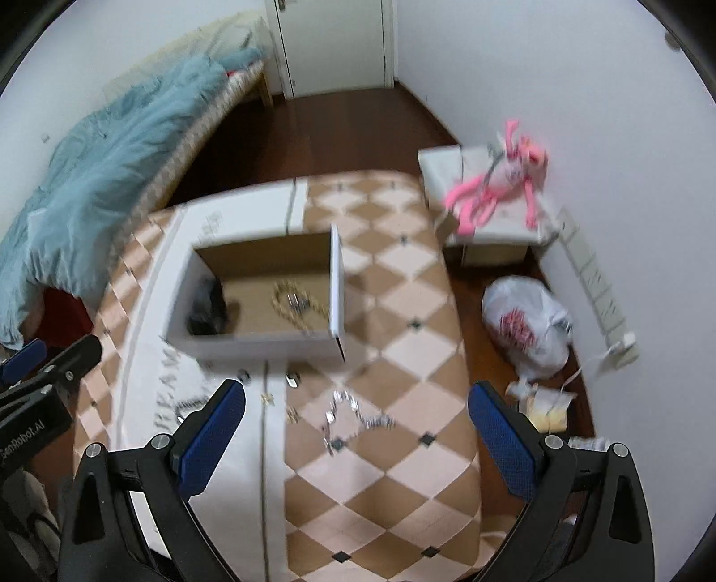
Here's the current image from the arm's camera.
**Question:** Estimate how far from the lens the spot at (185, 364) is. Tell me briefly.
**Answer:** I'd estimate 11.2in.

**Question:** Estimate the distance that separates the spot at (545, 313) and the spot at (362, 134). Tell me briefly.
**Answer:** About 52.1in.

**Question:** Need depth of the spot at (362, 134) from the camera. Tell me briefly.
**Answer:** I'd estimate 53.1in.

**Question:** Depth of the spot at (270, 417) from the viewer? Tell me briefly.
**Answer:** I'd estimate 10.0in.

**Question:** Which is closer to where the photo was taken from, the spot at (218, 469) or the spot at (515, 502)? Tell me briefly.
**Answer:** The spot at (218, 469) is the nearer one.

